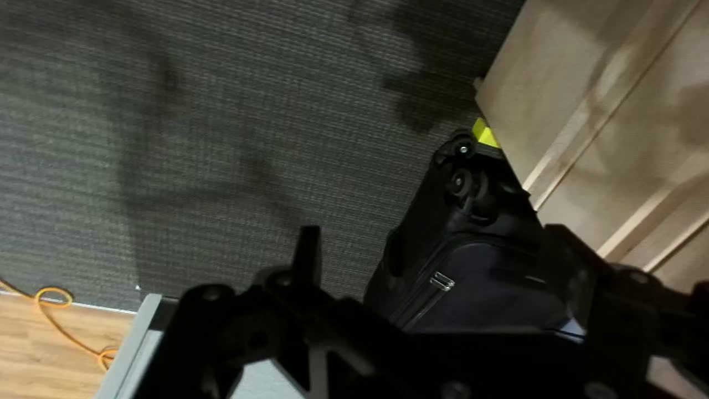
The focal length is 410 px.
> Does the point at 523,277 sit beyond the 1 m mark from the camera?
no
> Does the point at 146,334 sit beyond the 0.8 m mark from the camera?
yes
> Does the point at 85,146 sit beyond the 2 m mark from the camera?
no
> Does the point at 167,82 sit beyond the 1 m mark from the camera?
no
